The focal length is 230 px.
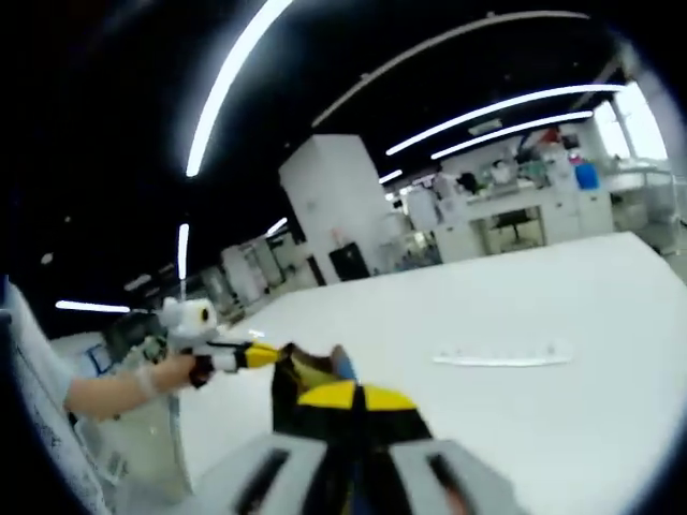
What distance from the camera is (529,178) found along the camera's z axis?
3796 mm

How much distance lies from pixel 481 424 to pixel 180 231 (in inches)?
188.65

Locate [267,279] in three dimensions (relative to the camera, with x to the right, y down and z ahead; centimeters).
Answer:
(-231.2, 6.4, 569.1)

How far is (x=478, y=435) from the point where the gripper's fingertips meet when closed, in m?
0.254

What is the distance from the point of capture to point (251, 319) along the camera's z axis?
5.179ft

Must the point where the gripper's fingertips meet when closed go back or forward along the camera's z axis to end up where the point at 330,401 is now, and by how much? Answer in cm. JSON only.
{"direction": "back", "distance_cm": 4.4}

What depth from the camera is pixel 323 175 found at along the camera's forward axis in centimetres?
280.3

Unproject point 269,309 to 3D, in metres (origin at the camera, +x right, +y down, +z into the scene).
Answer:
(-0.665, 0.256, 1.671)

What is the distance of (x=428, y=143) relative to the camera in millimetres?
4928

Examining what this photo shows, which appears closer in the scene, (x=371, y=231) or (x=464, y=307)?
(x=464, y=307)

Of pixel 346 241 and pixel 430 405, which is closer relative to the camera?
pixel 430 405

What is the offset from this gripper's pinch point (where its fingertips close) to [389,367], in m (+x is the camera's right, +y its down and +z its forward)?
(0.068, 0.152, 0.356)

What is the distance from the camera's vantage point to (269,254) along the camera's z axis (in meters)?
5.776

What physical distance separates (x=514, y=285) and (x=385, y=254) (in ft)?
8.440

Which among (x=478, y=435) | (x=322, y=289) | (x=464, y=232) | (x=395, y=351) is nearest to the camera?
(x=478, y=435)

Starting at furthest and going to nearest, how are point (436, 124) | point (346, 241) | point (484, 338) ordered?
1. point (436, 124)
2. point (346, 241)
3. point (484, 338)

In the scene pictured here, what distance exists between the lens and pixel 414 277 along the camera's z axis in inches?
39.86

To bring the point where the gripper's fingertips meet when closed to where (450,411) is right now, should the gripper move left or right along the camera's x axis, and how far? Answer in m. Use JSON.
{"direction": "right", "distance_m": 0.143}

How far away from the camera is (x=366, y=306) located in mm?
922

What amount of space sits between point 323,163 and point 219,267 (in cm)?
411.0

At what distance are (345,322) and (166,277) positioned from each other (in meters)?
5.865

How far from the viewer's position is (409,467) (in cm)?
4.5

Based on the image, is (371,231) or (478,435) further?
(371,231)

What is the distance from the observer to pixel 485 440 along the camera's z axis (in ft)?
0.685

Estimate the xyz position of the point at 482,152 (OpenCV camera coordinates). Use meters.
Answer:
(3.459, -3.366, 4.679)

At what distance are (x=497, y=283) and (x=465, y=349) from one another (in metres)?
0.309

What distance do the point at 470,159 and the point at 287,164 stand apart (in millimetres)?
4831
